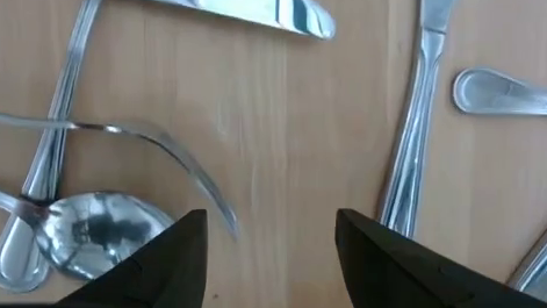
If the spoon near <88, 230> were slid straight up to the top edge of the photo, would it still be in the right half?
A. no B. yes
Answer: A
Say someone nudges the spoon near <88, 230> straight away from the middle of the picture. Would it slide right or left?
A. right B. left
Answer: B
